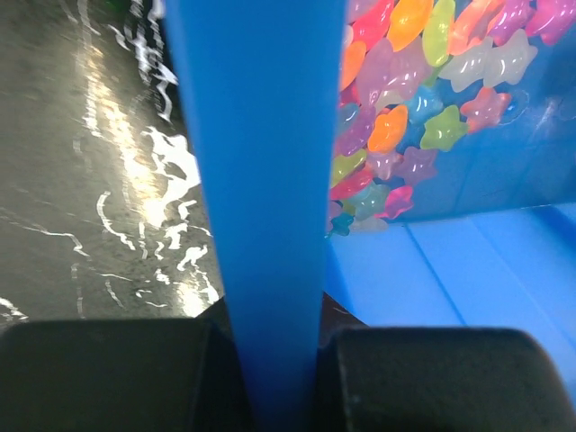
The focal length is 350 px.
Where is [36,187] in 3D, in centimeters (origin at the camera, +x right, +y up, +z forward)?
(-12.5, 1.6, 17.2)

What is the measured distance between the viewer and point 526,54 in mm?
147

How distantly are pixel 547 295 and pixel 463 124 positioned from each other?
0.088 m

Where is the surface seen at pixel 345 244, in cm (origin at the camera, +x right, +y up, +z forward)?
(2.8, -1.3, 17.9)

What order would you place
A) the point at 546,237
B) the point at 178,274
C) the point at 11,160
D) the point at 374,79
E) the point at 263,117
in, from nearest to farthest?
the point at 263,117
the point at 374,79
the point at 11,160
the point at 546,237
the point at 178,274

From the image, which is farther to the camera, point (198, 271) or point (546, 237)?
point (198, 271)

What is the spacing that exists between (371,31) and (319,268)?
116mm

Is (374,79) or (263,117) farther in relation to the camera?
(374,79)

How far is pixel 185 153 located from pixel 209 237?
0.189 feet

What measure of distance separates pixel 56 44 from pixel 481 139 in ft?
0.635

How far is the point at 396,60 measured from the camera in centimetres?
13.8

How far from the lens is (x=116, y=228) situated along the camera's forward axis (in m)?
0.197

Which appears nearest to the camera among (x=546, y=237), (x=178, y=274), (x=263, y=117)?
(x=263, y=117)

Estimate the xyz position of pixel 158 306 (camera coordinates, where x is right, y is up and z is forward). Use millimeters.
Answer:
(-89, -59, 238)

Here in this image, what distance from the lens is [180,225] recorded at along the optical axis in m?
0.209

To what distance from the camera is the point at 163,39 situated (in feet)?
0.510

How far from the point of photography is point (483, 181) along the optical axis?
18.2 centimetres

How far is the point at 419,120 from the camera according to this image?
15.6cm

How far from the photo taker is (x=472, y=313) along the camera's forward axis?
15.3 cm

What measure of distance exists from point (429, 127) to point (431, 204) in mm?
44

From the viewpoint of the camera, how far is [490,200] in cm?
18.9

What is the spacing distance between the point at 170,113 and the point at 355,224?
10.8cm
